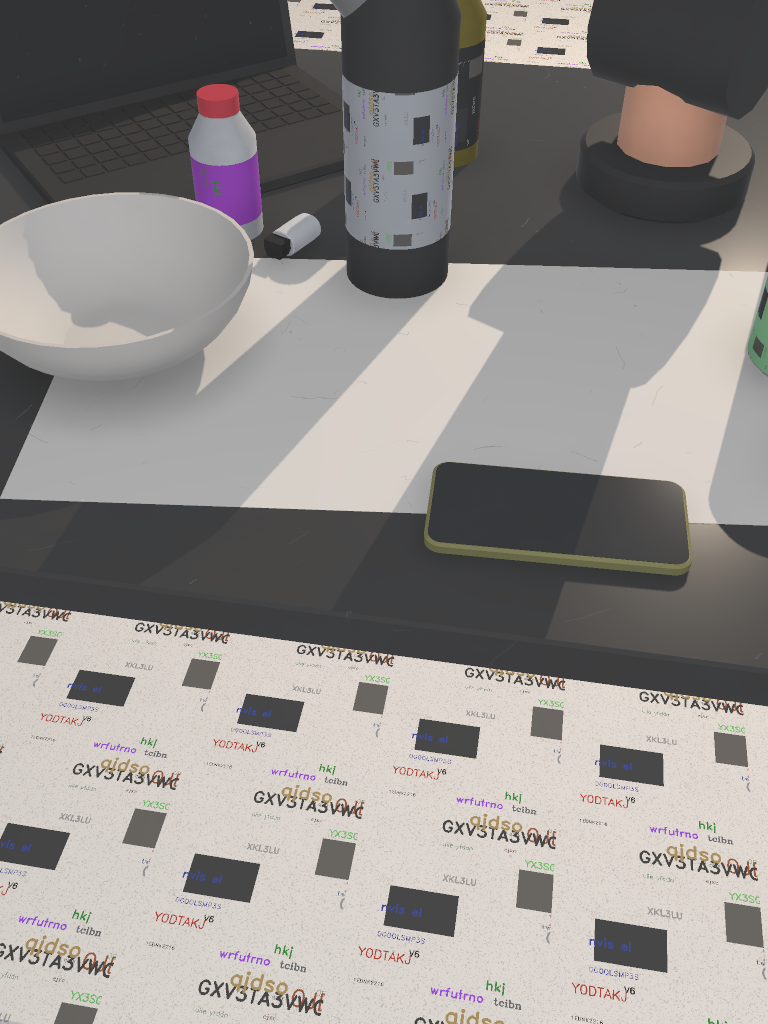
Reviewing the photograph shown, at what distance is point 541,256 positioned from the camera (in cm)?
81.7

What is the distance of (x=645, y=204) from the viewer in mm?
844

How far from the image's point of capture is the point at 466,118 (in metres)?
0.896

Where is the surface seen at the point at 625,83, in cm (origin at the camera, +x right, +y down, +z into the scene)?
(18.9, -33.5, 83.3)

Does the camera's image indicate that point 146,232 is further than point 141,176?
No

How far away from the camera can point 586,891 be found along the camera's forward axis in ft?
4.144

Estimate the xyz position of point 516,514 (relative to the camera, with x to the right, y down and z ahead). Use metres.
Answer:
(0.075, 0.001, 0.601)

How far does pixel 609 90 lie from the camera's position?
104.0cm

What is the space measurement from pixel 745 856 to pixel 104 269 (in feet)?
3.344

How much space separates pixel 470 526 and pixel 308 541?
0.298 feet

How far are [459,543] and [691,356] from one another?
0.250 m

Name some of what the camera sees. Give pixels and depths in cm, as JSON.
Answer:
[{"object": "plug", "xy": [292, 236], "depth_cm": 80.4}, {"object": "bowl", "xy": [118, 284], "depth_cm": 76.9}]

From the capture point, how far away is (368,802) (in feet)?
4.420

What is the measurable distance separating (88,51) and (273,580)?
24.17 inches

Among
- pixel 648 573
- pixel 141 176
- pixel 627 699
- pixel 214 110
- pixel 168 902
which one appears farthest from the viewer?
pixel 627 699

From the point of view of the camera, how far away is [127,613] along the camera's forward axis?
1.933 feet

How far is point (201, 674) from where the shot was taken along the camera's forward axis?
1.490 metres

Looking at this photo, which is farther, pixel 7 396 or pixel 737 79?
pixel 737 79
